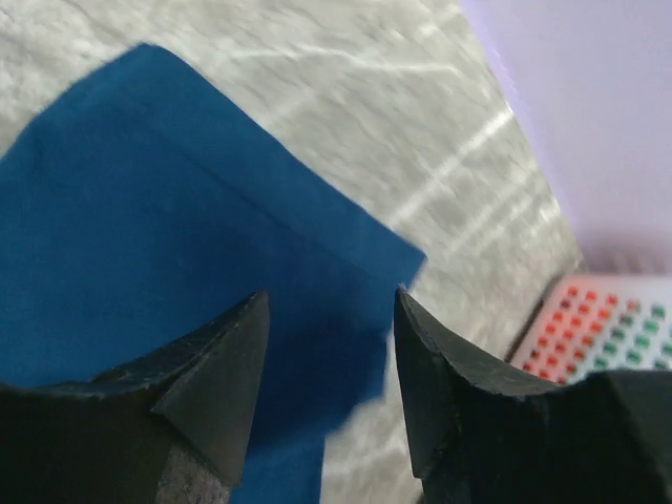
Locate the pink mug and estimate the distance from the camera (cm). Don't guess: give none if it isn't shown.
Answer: none
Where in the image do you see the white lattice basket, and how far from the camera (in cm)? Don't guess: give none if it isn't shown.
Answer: x=609, y=327, 25 cm
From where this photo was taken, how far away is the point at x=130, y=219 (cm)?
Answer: 13 cm
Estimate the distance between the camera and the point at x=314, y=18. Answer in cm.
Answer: 15 cm
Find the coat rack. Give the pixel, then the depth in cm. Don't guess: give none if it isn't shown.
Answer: none
